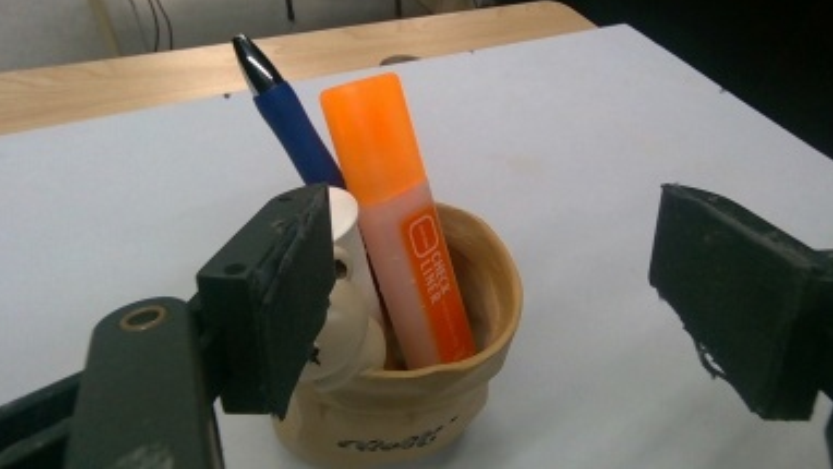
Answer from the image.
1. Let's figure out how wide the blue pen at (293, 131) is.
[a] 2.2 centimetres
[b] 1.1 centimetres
[b] 1.1 centimetres
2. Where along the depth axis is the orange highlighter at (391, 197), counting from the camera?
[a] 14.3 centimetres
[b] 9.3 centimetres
[a] 14.3 centimetres
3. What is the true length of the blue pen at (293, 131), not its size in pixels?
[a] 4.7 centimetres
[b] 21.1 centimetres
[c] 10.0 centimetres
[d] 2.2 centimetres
[a] 4.7 centimetres
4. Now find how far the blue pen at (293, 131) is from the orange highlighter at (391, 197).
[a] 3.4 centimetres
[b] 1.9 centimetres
[a] 3.4 centimetres
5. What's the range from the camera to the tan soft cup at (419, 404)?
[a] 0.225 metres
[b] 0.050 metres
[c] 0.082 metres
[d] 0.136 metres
[d] 0.136 metres
